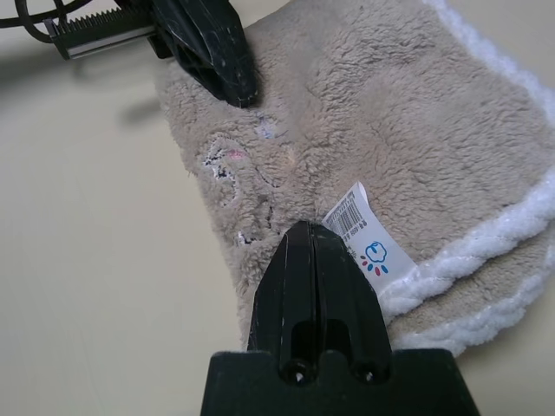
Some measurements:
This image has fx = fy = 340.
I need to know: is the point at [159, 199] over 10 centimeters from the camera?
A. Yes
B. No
A
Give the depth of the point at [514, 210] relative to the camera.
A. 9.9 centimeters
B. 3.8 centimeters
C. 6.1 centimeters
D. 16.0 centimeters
A
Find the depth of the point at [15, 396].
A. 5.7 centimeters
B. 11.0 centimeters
B
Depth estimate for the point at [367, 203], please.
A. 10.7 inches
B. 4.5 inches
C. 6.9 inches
B
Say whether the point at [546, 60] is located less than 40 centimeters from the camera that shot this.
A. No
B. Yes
B
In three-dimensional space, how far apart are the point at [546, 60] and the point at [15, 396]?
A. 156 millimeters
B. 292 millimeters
B
